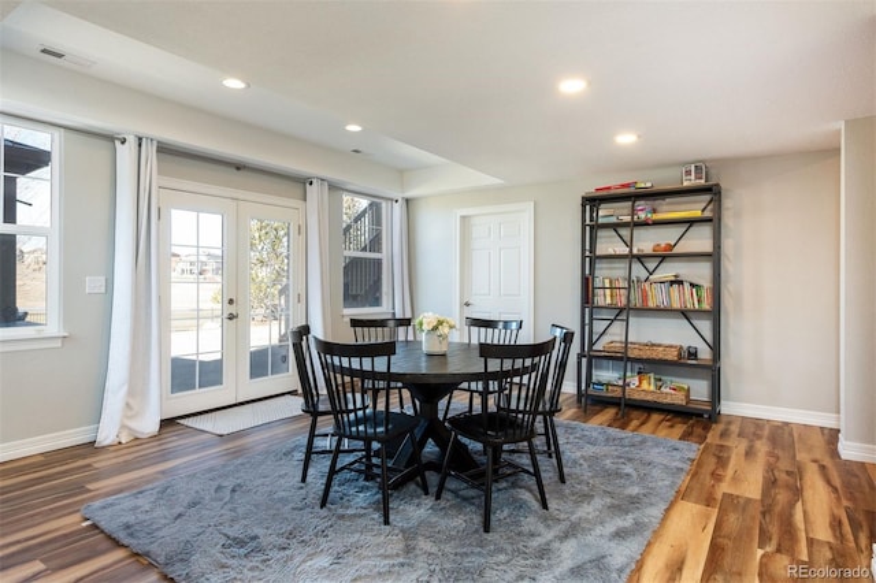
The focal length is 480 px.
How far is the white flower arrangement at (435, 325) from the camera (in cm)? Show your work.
Edges: (414, 321), (456, 326)
Real size ~ 27.2 cm
Size in pixels = sqrt((456 - 414)**2 + (326 - 321)**2) = 42 px
Depth = focal length * real size / size in pixels = 480 * 27.2 / 42 = 310.9 cm
